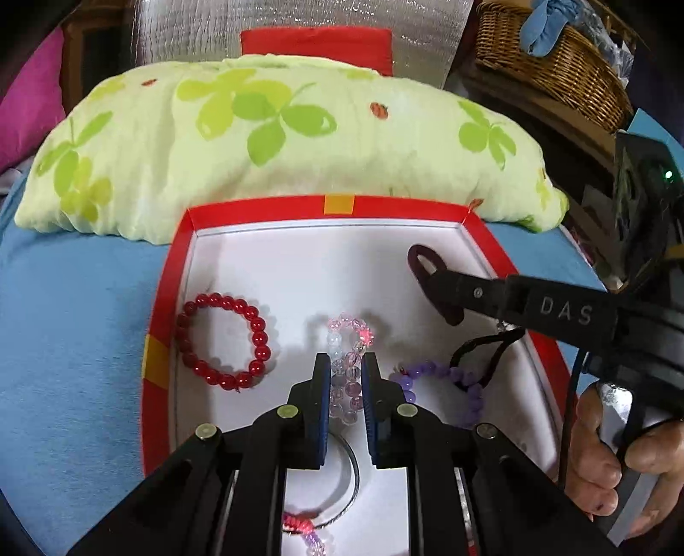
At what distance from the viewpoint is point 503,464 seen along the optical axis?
0.05 meters

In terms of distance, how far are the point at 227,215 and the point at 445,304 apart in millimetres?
174

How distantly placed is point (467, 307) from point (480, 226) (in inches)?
5.50

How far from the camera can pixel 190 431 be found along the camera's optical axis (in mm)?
109

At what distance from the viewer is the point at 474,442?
6.2 cm

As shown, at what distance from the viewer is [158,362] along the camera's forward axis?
4.42 inches

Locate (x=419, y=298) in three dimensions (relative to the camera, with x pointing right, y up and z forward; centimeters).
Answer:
(5.7, -0.4, 18.7)

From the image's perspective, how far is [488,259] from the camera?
0.725 feet

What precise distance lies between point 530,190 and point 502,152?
0.240ft

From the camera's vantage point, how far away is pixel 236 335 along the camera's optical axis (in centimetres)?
14.8

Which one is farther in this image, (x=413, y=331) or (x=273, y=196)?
(x=273, y=196)

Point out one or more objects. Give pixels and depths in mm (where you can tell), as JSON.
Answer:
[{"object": "blue cover", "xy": [77, 325]}, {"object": "red-rimmed box", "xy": [273, 205], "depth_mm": 196}, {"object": "pink-and-clear bead bracelet", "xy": [347, 342]}]

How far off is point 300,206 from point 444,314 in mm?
137

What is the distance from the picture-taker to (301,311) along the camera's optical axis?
165 millimetres

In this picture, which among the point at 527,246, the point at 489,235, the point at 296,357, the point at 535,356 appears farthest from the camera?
the point at 527,246

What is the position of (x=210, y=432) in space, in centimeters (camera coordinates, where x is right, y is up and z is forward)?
(-4.0, -4.2, 6.5)

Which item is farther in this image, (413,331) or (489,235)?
(489,235)

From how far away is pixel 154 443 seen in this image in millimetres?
86
